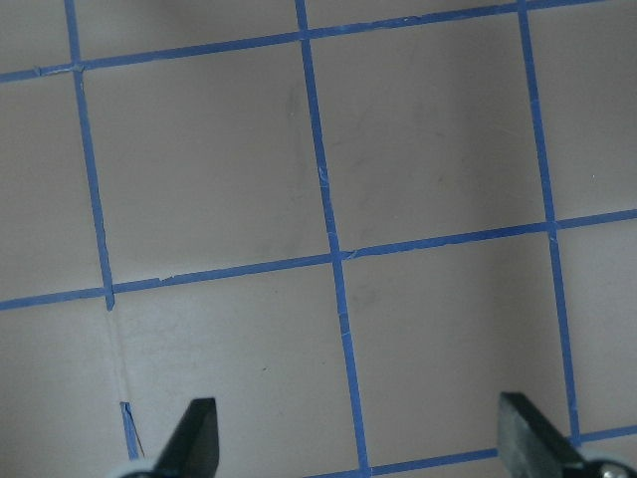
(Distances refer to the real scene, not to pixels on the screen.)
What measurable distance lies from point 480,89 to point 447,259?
187mm

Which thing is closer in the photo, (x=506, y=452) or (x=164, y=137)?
(x=506, y=452)

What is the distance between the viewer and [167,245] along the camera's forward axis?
0.50 meters

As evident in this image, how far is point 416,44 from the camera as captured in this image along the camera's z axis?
49.5 cm

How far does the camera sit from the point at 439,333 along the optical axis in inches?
19.91

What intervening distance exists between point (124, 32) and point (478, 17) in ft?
1.24

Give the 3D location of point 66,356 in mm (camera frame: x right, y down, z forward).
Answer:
(-274, 126, 497)

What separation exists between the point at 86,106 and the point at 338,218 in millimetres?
293

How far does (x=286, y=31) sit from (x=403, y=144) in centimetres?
17.4

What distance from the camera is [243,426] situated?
0.50 metres

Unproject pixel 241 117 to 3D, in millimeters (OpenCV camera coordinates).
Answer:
(-84, -130, 494)

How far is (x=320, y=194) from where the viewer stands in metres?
0.50

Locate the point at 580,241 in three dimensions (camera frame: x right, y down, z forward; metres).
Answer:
(0.285, 0.003, 0.506)

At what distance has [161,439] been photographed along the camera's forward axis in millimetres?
503

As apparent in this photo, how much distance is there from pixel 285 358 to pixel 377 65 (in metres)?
0.33

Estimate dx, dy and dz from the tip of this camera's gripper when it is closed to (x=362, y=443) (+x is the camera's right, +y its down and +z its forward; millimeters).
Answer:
(34, 167, 347)

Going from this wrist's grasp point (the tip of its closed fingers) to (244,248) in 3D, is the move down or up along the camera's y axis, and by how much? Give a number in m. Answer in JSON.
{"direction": "up", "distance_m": 0.048}

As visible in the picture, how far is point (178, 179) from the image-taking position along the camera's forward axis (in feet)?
1.62

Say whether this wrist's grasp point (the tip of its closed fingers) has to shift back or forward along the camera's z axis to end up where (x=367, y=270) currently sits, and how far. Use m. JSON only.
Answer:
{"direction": "forward", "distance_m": 0.342}

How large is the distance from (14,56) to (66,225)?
7.35 inches

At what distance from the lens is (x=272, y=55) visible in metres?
0.49

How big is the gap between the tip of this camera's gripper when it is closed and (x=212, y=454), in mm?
50

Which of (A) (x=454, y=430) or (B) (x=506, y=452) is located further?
(A) (x=454, y=430)

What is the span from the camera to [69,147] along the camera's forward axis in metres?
0.49

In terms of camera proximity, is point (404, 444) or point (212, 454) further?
point (404, 444)
